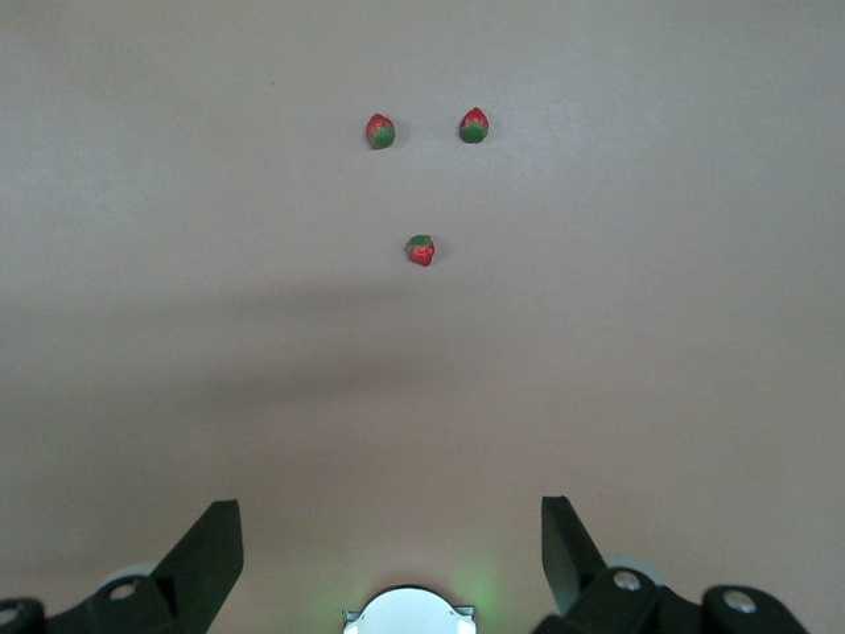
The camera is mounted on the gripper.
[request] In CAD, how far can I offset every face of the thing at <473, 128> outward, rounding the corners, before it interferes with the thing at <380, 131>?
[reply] approx. 3 in
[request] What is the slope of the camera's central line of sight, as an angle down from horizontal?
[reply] approx. 76°
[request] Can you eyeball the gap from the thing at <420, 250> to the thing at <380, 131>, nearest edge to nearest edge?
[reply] approx. 4 in
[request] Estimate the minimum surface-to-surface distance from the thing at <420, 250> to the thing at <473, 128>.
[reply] approx. 4 in
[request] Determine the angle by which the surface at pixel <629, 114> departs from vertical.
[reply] approx. 90°
